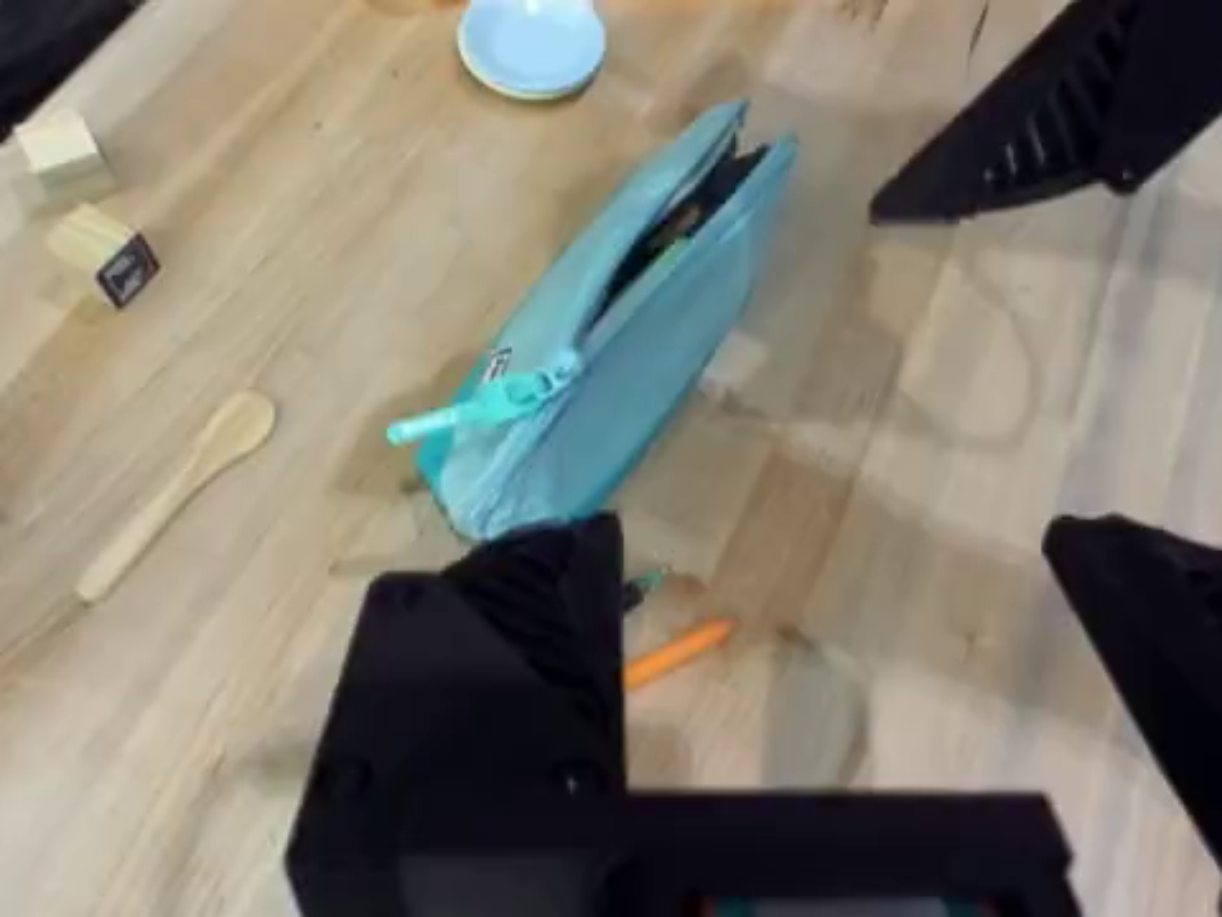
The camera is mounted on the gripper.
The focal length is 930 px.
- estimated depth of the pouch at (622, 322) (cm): 35.6
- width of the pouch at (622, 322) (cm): 8.3
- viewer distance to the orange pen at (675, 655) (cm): 39.6
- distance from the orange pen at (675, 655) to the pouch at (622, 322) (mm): 144
